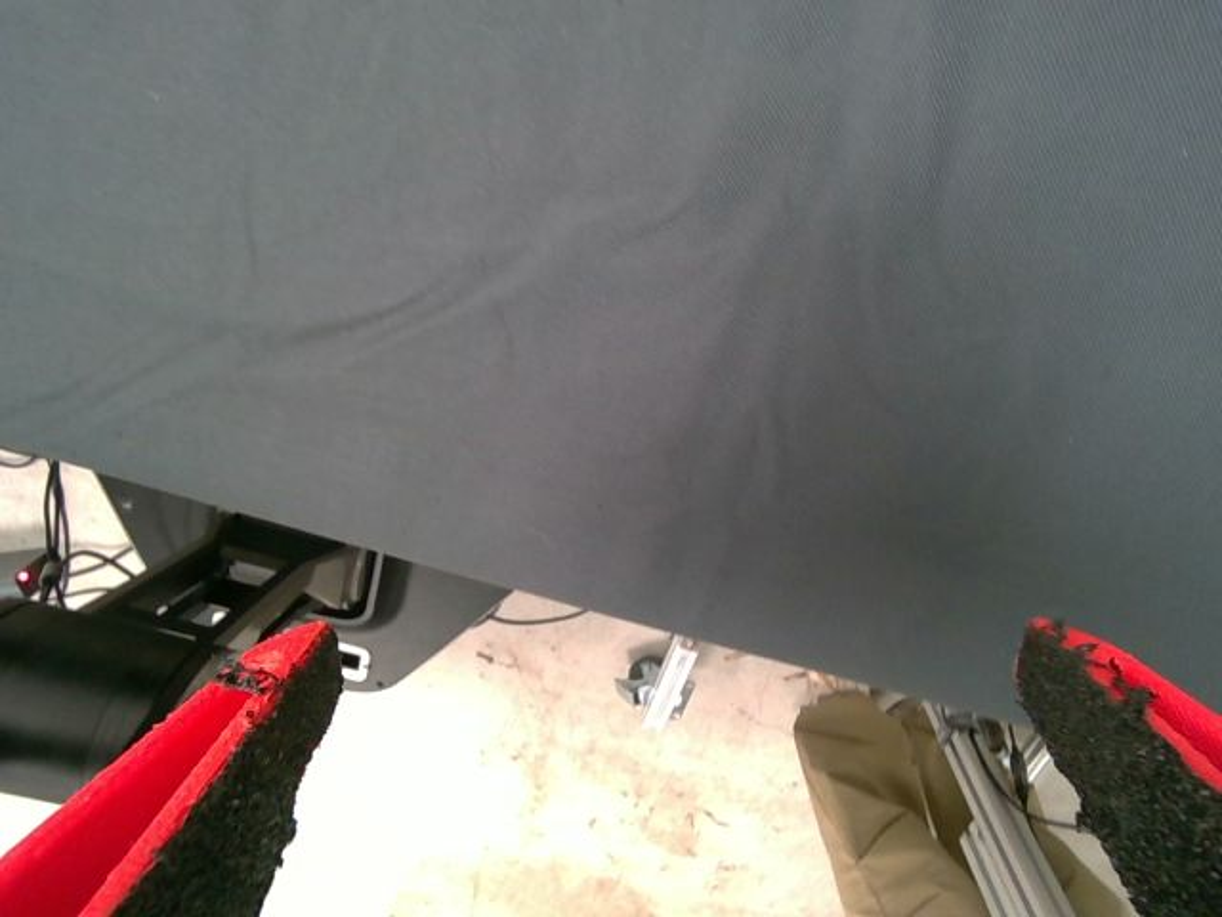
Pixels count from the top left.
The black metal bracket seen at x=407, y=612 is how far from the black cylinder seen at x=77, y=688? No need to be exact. Approx. 490 millimeters
